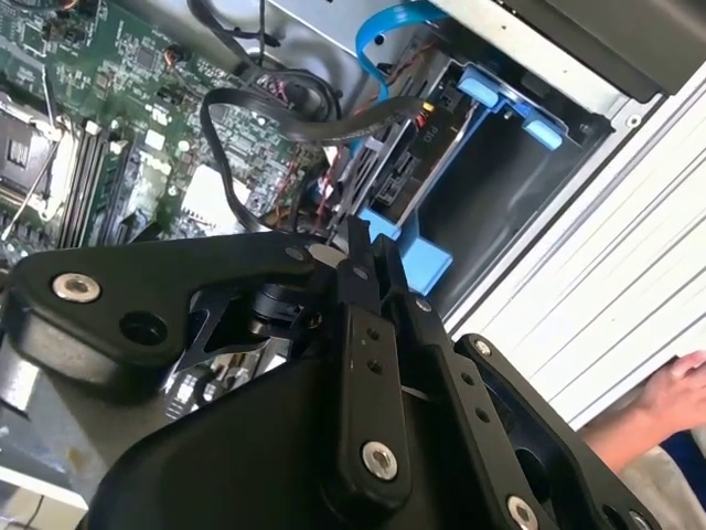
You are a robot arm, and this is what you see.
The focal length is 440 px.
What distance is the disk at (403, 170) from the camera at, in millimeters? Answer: 199
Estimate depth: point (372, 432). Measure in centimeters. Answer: 7.0
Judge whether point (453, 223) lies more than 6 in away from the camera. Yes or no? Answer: Yes.
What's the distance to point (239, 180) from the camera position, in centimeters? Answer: 34.6
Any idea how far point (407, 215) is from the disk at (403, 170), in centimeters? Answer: 2.5
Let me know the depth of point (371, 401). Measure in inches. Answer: 3.0
